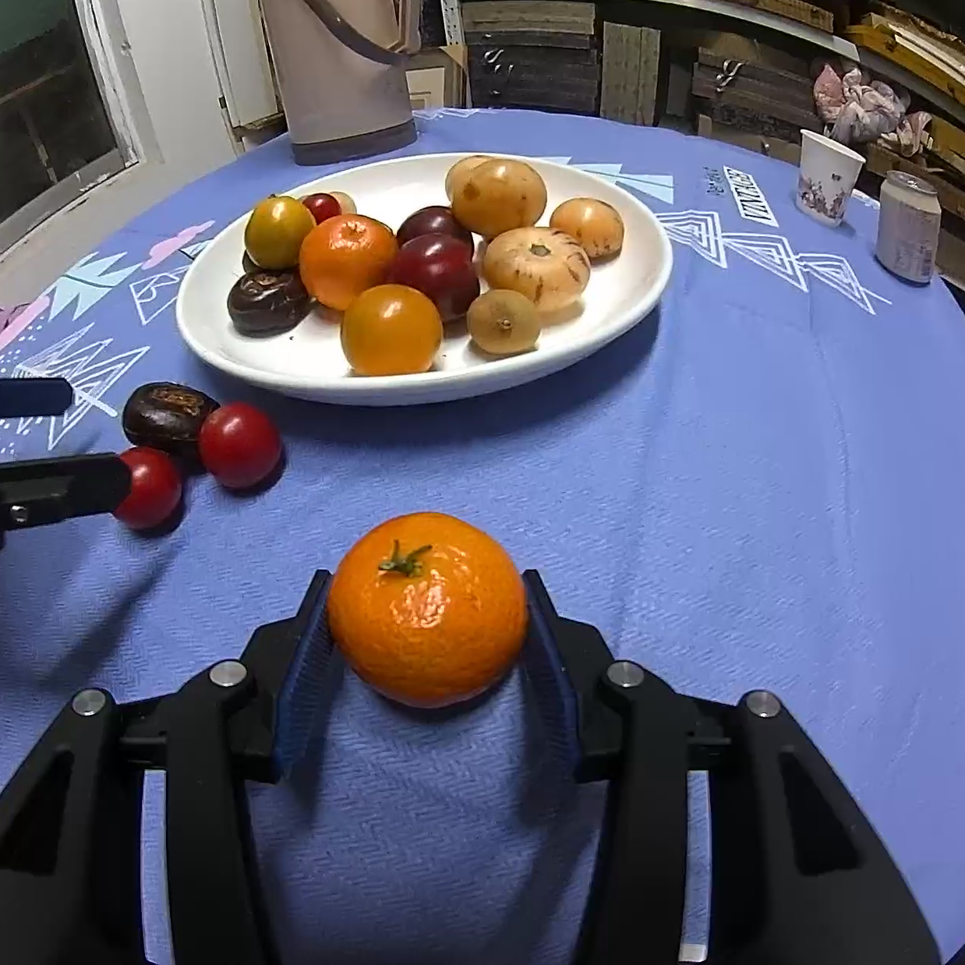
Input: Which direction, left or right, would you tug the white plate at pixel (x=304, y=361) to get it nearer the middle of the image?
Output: right
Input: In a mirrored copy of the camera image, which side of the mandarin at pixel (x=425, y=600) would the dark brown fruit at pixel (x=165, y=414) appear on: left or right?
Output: right
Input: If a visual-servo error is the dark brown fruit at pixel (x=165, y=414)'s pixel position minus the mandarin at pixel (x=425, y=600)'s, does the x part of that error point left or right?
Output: left
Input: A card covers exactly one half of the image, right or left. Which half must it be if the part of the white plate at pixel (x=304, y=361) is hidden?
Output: left
